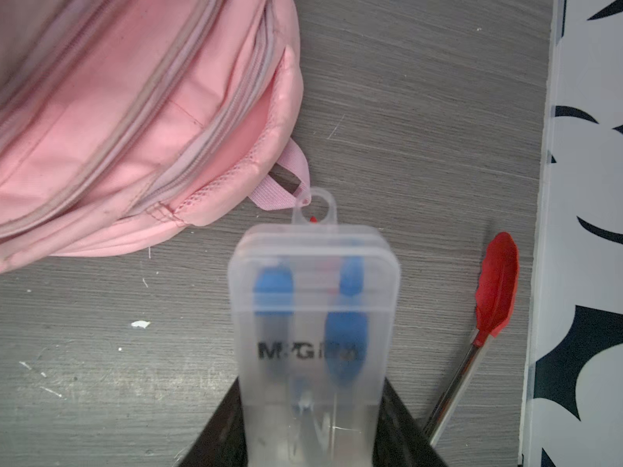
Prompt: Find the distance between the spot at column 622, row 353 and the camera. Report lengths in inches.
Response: 9.2 in.

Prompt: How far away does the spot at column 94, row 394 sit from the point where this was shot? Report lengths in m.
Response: 0.201 m.

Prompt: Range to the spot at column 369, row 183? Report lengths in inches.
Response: 9.6 in.

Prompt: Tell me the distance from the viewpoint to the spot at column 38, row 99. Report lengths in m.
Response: 0.137 m.

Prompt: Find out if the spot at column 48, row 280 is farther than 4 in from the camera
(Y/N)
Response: Y.

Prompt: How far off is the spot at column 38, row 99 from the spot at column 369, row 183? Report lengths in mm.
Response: 222 mm.

